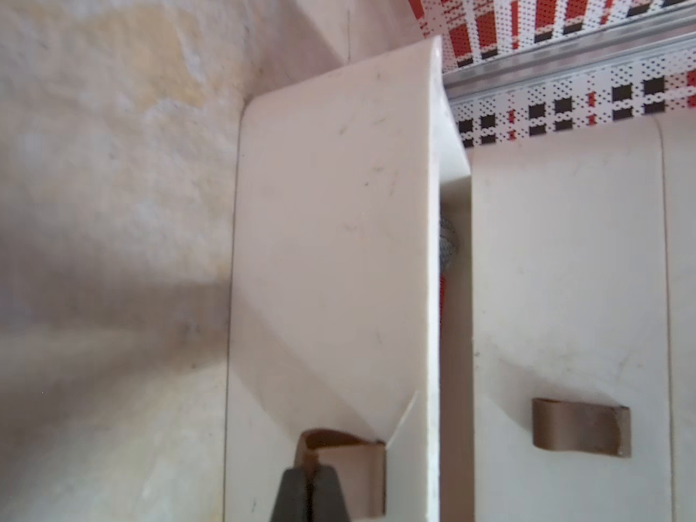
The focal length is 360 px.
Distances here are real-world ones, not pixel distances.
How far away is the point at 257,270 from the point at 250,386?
41mm

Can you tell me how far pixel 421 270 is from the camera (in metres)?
0.11

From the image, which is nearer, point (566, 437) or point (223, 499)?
point (223, 499)

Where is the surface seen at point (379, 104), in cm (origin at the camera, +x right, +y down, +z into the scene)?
(0.9, -4.8, 12.4)

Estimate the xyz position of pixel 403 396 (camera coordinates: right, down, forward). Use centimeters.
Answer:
(1.6, 3.8, 11.0)

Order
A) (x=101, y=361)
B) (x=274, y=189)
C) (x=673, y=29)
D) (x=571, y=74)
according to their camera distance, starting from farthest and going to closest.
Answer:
(x=571, y=74) > (x=673, y=29) > (x=274, y=189) > (x=101, y=361)

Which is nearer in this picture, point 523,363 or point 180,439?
point 180,439

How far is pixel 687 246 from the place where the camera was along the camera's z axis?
6.68 inches

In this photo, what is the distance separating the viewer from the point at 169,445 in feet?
0.35

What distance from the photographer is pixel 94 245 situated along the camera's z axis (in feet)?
0.29

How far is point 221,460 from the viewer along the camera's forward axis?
12.8 cm

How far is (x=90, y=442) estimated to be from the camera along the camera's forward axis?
8.5cm

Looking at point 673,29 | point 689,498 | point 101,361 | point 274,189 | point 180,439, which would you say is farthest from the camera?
point 673,29

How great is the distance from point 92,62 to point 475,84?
660 mm

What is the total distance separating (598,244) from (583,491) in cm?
10.5

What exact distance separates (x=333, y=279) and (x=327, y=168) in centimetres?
3.6

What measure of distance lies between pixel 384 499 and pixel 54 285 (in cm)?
10.6

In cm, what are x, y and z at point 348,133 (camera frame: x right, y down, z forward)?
(-0.1, -4.0, 12.7)

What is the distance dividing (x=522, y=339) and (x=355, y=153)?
0.410ft

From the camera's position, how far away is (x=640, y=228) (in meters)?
0.18

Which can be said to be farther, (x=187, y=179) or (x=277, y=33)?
(x=277, y=33)

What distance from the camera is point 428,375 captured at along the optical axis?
0.11 m

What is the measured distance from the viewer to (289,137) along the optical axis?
13.7 centimetres
